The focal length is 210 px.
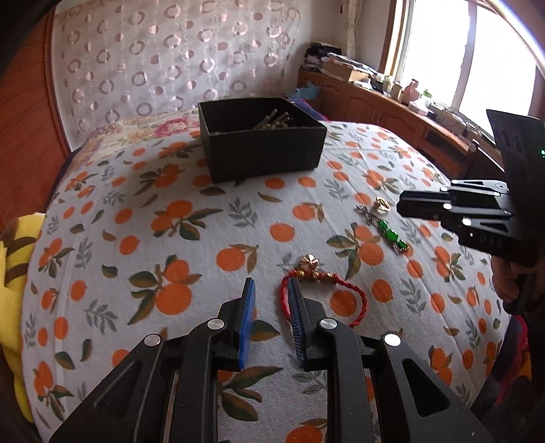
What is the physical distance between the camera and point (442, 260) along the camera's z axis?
0.173m

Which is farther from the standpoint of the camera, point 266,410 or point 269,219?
point 269,219

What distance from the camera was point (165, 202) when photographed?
188mm

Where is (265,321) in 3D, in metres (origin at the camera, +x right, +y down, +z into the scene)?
(-0.005, 0.058, 0.128)

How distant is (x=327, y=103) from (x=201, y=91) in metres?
1.197

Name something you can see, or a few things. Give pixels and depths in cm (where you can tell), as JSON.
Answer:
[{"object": "green-stone bracelet", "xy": [388, 231]}, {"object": "patterned curtain", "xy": [170, 61]}, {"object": "black box", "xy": [262, 143], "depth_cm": 19.1}, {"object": "gold ring", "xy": [381, 204]}, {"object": "yellow plush toy", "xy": [13, 272]}, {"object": "low wooden cabinet", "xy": [391, 109], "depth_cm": 108.9}]

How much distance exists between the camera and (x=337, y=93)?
58.25 inches

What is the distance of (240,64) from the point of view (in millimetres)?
1515

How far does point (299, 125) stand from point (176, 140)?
183 mm

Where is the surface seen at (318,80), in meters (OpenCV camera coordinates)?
(0.448, -1.462, 1.599)

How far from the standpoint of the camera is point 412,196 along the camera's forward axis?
0.536 ft

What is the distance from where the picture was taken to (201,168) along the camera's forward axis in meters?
0.228

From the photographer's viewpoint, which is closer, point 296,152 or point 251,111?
point 296,152

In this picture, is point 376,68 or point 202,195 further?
point 376,68

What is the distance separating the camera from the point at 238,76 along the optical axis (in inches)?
63.20

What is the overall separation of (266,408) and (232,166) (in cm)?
20.5

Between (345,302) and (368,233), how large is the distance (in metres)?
0.078

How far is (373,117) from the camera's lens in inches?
49.83
